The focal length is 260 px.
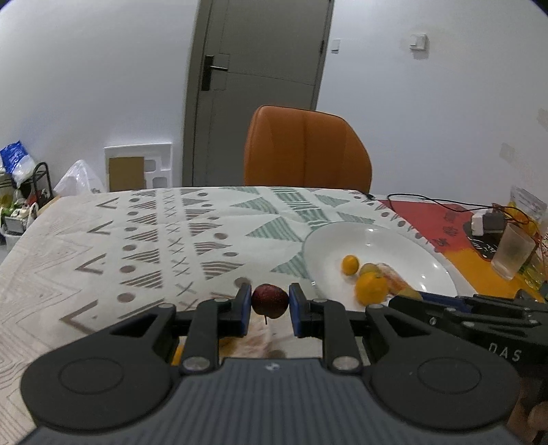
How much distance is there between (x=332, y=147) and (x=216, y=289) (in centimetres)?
70.7

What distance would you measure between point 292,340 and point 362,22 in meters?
1.624

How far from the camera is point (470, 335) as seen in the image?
92 millimetres

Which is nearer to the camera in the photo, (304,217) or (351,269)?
(351,269)

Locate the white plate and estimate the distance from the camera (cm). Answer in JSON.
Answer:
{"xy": [328, 236], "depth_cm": 32.6}

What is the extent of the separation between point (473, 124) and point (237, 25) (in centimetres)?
139.5

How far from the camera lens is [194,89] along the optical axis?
1.335 metres

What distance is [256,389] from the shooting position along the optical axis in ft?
0.159

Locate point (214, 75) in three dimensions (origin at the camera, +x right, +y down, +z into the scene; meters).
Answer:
(-0.347, -0.937, 1.330)

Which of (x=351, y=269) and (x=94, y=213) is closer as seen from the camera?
(x=351, y=269)

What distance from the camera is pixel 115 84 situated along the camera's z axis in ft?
3.731

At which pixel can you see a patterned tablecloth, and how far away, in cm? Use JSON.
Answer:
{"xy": [171, 239], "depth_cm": 31.8}

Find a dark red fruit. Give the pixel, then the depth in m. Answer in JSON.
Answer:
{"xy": [269, 301], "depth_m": 0.135}

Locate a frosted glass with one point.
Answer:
(512,255)

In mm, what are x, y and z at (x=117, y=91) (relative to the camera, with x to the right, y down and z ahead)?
(-932, -829, 1167)

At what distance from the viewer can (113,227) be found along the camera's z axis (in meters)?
0.318

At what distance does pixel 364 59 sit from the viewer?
111.9 centimetres

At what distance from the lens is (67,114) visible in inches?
42.86

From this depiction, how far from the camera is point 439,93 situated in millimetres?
756

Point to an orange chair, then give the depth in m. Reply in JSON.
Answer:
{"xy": [304, 150], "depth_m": 0.796}

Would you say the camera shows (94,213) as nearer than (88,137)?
Yes

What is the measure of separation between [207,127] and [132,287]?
1.466 meters
